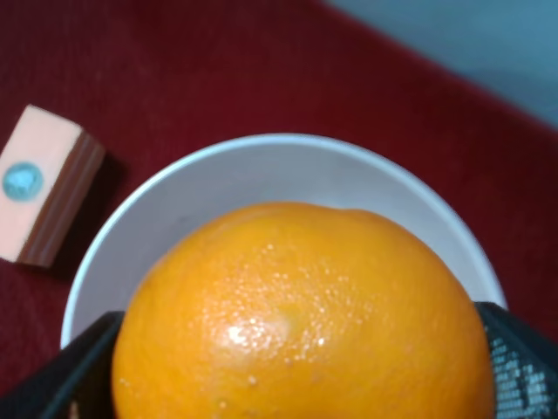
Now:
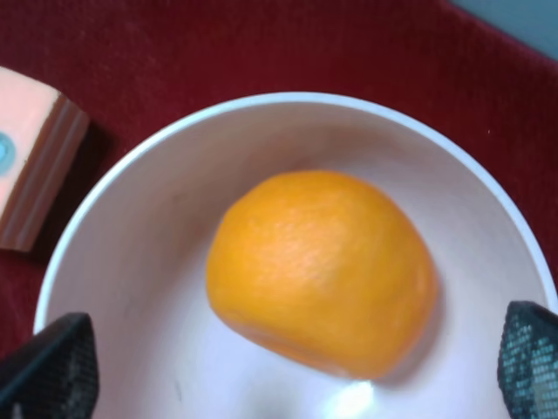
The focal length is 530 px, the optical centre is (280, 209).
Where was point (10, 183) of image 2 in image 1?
[38, 207]
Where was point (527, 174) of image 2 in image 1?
[488, 201]
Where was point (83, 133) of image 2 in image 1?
[99, 163]
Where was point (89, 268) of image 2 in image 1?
[107, 281]
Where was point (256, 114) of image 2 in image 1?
[251, 152]
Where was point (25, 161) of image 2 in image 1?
[51, 188]
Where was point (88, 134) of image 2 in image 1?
[103, 164]
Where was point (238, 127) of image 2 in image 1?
[236, 162]
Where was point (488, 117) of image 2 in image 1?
[455, 151]
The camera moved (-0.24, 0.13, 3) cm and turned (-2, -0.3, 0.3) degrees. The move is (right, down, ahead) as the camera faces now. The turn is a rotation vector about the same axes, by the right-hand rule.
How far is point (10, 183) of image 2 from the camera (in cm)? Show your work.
Same point in image 1: (38, 207)
Lens distortion: small
Without the rotation = (38, 207) rotated by (2, 0.3, -0.3) degrees = (41, 190)
Shift in x = 41 - 10 = 31 px
Pixels from centre = 41 - 280 = -239 px
Depth = (focal length * move right - pixels from centre * move ahead) / shift = (530 * (-0.24) - (-239) * 3) / 31 = (-127.2 - (-717)) / 31 = 589.8 / 31 = 19.0 cm
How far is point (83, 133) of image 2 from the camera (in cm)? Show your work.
Same point in image 1: (99, 163)
Lens distortion: small
Without the rotation = (99, 163) rotated by (2, 0.3, -0.3) degrees = (101, 145)
Shift in x = 101 - 83 = 18 px
Pixels from centre = 101 - 280 = -179 px
Depth = (focal length * move right - pixels from centre * move ahead) / shift = (530 * (-0.24) - (-179) * 3) / 18 = (-127.2 - (-537)) / 18 = 409.8 / 18 = 22.8 cm
